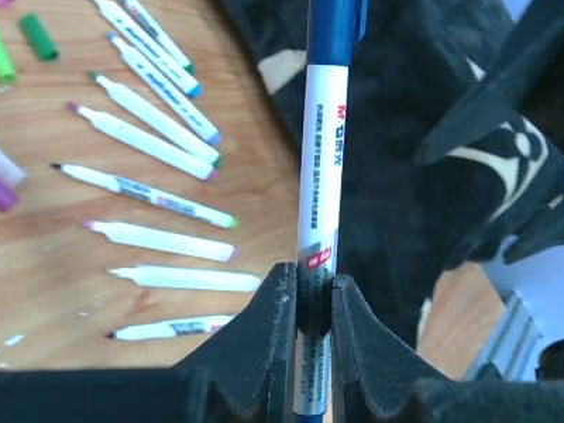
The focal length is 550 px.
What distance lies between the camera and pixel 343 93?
0.13 meters

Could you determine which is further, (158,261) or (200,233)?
(200,233)

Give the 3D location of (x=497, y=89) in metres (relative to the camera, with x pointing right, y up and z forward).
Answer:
(0.089, 0.051, 0.223)

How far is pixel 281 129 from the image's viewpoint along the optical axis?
53.0 cm

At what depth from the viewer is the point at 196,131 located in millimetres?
433

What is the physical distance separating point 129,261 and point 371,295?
18.5 centimetres

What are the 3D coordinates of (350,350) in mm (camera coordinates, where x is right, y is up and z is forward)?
(11, -23, 91)

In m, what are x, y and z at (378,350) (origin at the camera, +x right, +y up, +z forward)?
(0.016, -0.023, 0.090)

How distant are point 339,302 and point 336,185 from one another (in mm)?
32

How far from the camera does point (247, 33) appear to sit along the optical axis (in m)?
0.52

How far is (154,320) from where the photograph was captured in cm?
32.7

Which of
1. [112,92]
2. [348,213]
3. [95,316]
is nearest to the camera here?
[95,316]

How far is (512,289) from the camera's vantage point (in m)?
0.78

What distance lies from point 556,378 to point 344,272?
7.87 inches

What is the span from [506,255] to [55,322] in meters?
0.22

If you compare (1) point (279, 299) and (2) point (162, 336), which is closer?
(1) point (279, 299)

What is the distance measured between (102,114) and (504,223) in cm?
37.2

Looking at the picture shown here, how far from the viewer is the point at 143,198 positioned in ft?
1.18

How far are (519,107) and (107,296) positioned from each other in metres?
0.24

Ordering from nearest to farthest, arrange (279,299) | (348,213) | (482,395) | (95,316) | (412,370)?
(482,395) → (412,370) → (279,299) → (95,316) → (348,213)

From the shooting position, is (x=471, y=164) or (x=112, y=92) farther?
(x=471, y=164)

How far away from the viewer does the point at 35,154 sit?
12.83 inches

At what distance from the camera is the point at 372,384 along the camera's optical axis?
7.5 cm
